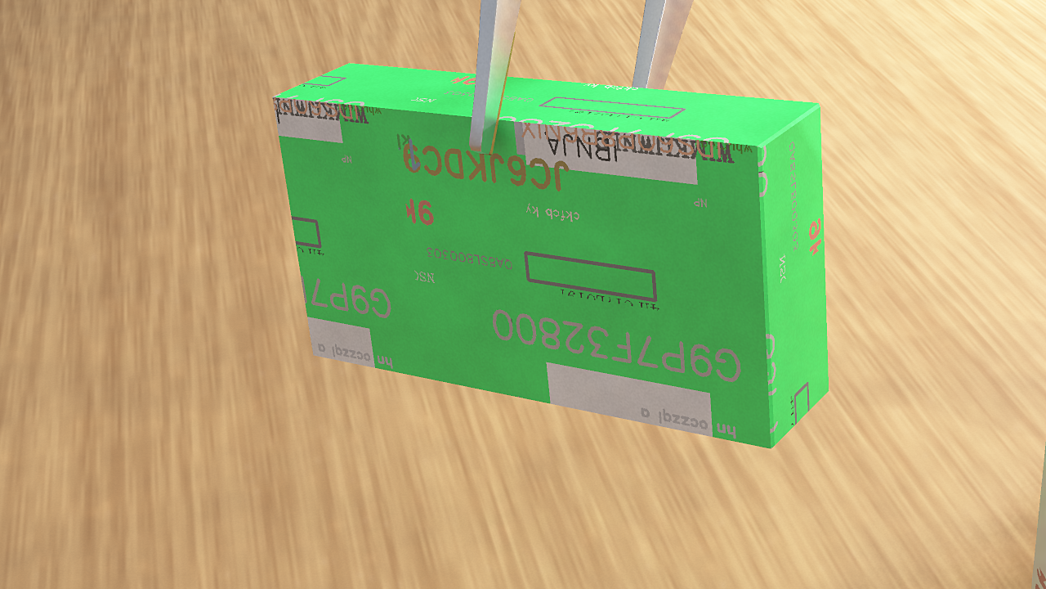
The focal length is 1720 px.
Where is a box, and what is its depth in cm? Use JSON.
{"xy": [566, 244], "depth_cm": 50.0}
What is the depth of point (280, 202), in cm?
104.2
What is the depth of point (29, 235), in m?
1.03
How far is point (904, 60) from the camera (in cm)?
117.1
